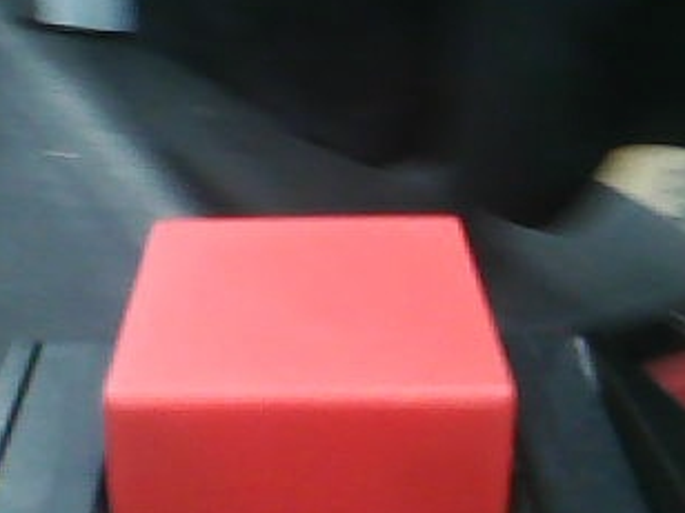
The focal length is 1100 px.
Where along the depth axis is the magnetic block at (305, 438), counting from the camera? Use centimeters. Answer in JSON.
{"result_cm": 8.6}
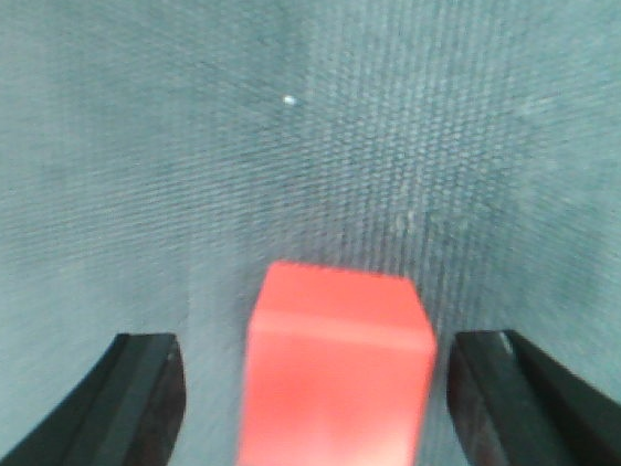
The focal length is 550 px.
Where along the depth axis is the magnetic block at (336, 393), counting from the camera? Use centimeters. Answer in JSON.
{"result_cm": 10.2}
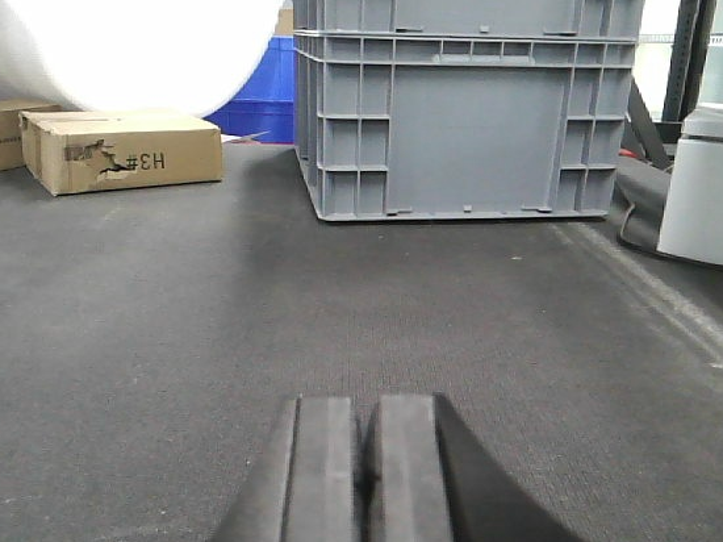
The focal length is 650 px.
Where along the depth axis is the blue bin at (259, 95), counting from the camera? Use centimeters. Answer in JSON.
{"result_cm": 157.2}
